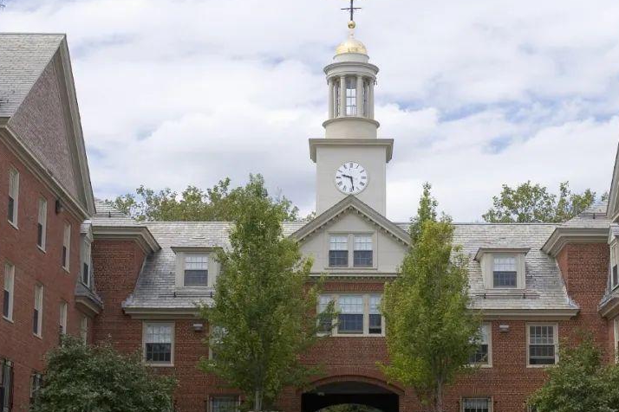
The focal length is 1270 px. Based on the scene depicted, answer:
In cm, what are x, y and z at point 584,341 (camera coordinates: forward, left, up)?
(3357, -735, -362)

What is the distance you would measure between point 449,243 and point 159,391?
9.57 metres

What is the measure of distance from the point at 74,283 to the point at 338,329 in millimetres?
8853

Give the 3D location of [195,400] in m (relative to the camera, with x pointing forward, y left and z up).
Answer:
(42.66, 3.82, -6.53)

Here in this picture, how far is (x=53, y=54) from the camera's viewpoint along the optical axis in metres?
36.6

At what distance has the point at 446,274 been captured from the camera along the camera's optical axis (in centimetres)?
3604

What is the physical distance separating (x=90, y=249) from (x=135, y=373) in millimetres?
11125

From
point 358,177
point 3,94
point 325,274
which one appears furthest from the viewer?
point 358,177

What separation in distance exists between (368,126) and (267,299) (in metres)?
16.2

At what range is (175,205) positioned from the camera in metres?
64.1

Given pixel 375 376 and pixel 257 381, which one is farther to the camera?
pixel 375 376

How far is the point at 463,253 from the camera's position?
46300mm

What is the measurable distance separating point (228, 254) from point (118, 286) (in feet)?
28.6

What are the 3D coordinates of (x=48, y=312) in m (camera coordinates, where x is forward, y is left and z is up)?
(37.03, 7.57, -3.08)

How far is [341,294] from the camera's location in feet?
141

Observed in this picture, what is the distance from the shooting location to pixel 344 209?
43301 millimetres

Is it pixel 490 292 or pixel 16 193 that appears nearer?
pixel 16 193

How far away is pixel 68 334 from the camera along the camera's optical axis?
38981 mm

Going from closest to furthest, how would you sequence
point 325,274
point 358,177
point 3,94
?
point 3,94, point 325,274, point 358,177

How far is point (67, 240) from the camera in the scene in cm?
3984

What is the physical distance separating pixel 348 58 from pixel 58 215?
50.7 ft

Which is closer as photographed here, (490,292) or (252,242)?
(252,242)

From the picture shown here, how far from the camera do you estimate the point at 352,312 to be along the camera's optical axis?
4303 centimetres
